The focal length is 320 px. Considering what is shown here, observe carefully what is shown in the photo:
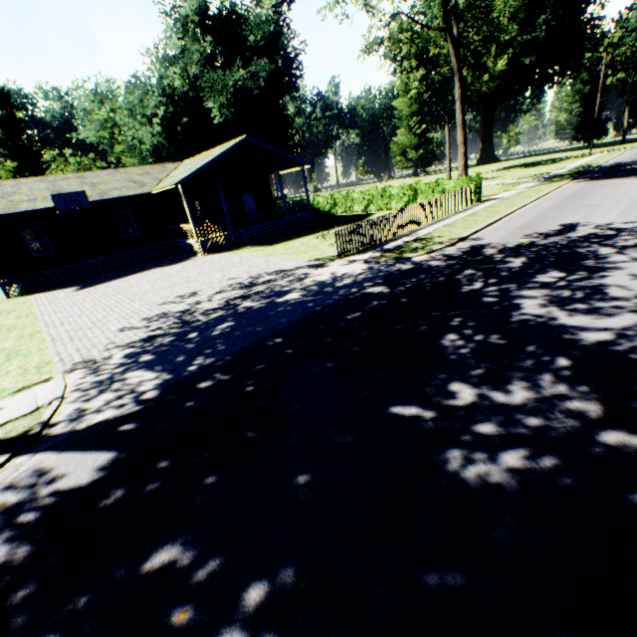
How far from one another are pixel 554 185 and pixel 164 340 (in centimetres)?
2786

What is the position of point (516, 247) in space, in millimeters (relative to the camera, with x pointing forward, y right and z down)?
(11320, 7022, -2529)

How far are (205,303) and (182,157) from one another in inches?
1317

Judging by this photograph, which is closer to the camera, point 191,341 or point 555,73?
point 191,341

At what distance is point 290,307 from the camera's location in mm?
9383

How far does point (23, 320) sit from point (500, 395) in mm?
17534

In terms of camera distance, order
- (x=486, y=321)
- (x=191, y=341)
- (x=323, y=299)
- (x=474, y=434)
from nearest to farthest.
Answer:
(x=474, y=434) < (x=486, y=321) < (x=191, y=341) < (x=323, y=299)

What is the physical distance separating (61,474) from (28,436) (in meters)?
1.56

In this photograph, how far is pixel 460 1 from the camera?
57000mm

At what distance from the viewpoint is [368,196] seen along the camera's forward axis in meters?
27.3

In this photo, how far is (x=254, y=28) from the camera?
33.8 metres

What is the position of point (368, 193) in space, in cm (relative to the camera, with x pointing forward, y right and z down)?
(2712, 428, -1064)

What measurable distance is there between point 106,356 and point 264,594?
7698 mm

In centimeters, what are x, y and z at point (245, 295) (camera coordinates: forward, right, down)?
(1151, -264, -85)

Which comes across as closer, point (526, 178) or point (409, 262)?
point (409, 262)

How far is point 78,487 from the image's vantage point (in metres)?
4.41

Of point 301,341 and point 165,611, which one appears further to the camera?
point 301,341

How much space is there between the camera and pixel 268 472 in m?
4.11

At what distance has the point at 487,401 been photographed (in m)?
4.62

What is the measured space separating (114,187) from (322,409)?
78.7 ft

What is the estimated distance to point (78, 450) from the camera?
513cm

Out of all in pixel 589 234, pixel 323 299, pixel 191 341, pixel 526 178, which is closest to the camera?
pixel 191 341

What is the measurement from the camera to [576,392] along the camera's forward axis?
4.50m
